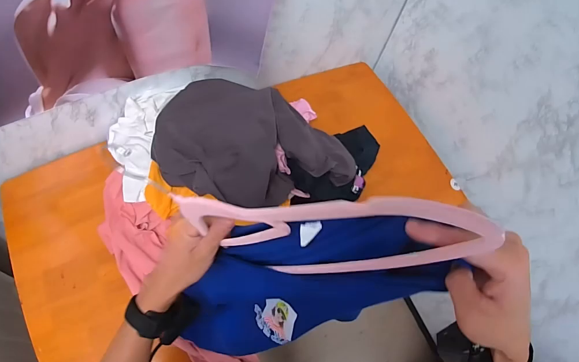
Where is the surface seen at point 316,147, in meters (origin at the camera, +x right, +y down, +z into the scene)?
(0.061, -0.077, 0.810)

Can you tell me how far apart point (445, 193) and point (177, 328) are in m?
0.808

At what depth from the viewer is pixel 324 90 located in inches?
41.77

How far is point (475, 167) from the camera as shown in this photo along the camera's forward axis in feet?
3.210

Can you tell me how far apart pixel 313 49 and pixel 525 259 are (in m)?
0.887

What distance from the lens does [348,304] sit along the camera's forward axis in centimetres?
35.8

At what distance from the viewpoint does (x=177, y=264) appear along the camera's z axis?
0.349 meters

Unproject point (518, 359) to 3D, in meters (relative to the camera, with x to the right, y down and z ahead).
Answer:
(0.186, 0.144, 0.215)

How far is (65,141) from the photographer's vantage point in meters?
0.741

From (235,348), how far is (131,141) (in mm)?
506

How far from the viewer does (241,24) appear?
690 mm

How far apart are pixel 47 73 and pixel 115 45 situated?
0.506 ft

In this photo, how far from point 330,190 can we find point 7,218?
0.780 m

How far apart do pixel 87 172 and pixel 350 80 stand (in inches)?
33.09

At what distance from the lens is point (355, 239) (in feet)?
0.804

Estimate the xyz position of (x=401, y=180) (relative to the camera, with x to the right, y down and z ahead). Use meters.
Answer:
(0.303, 0.000, 0.931)

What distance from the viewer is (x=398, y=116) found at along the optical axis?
3.521 ft

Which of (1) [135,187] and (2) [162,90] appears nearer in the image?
(1) [135,187]

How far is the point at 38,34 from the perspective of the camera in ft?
1.560
